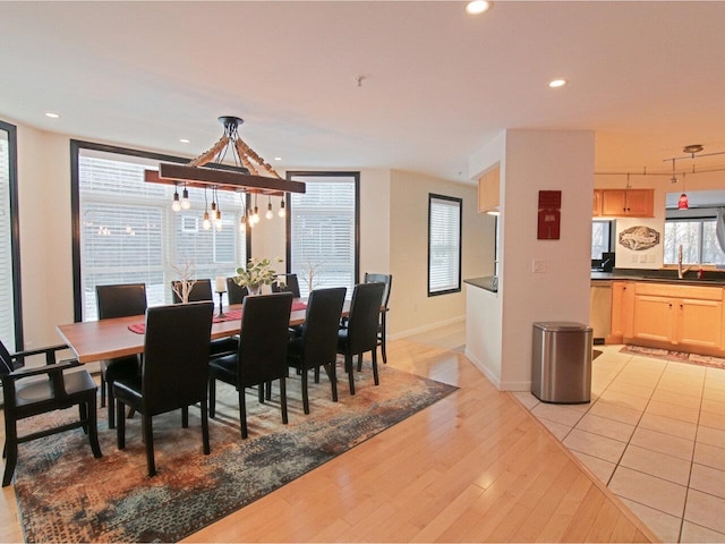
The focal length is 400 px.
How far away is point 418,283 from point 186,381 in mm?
4207

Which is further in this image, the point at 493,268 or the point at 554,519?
the point at 493,268

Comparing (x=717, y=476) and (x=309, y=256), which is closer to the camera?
(x=717, y=476)

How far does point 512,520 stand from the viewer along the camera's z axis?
199cm

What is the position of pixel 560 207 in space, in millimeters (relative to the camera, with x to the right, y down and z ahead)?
(1837, -595, 3678)

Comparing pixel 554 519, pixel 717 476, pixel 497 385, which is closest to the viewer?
pixel 554 519

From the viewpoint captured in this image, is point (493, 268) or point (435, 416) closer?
point (435, 416)

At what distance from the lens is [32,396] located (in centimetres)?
245

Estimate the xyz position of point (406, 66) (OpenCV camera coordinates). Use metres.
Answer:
(0.26, -1.22, 2.35)

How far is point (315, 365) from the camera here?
3.37m

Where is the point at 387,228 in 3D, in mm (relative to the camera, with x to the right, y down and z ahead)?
(361, -617, 5602)

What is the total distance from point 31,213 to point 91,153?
88 cm

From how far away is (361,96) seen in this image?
2.87m

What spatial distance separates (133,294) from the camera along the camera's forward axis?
3682 millimetres

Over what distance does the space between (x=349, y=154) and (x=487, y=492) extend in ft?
12.4

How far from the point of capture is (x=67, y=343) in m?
2.74

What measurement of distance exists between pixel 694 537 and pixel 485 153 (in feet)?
11.7

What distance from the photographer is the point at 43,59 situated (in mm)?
2322

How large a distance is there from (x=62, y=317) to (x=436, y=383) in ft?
12.6

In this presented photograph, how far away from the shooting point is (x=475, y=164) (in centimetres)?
475

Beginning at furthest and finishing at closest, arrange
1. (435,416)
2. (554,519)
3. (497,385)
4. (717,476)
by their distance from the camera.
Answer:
(497,385) → (435,416) → (717,476) → (554,519)

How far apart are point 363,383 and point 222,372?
1497mm

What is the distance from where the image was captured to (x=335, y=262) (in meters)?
5.76
